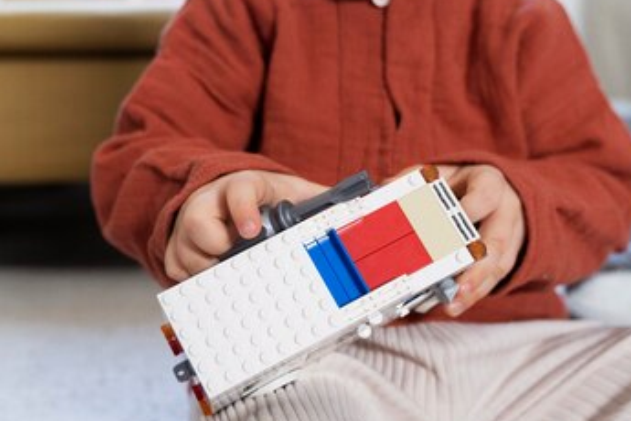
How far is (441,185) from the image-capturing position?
0.57m

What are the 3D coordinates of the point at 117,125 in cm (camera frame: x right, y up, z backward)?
(-14, 6, -79)

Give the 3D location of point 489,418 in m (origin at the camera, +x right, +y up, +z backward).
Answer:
(0.11, -0.13, -0.71)

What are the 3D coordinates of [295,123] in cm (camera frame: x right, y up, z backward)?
(-1, 6, -77)

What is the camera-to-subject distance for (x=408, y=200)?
56cm

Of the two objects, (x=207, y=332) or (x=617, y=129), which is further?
(x=617, y=129)

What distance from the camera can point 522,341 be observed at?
745 mm

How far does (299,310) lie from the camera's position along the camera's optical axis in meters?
0.54

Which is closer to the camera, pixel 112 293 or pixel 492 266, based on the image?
pixel 492 266

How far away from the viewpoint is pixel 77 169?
5.20 feet

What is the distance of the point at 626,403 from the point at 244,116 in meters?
0.32

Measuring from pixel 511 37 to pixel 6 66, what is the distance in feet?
3.19

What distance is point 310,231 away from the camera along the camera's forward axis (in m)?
0.55

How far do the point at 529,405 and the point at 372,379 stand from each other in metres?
0.10

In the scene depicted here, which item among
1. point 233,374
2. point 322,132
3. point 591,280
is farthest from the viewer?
point 591,280

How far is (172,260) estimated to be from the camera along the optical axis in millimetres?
619

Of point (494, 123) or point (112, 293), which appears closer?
point (494, 123)

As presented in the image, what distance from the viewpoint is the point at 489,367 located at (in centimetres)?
72

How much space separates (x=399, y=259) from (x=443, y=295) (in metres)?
0.04

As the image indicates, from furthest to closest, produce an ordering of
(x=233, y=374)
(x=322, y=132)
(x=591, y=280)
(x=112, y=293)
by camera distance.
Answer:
(x=112, y=293) → (x=591, y=280) → (x=322, y=132) → (x=233, y=374)

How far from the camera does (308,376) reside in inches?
26.2

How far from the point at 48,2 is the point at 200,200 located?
116cm

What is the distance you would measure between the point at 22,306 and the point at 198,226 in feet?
2.67
